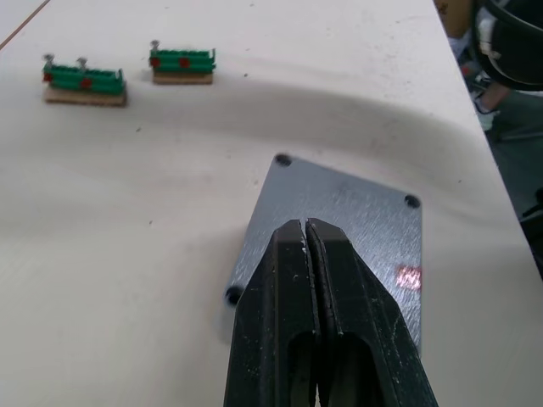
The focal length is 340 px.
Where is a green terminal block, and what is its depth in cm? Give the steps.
Location: (174, 65)
Edge pixels: (148, 60), (213, 70)
Size in the image = √((213 − 148)² + (70 − 60)²) = 66 px
Actual size ≈ 4.6 cm
Depth = focal length × actual size / size in the image = 340 × 4.6 / 66 = 23.7 cm
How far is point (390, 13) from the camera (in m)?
0.373
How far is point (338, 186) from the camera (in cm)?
14.9
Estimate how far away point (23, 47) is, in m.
0.235
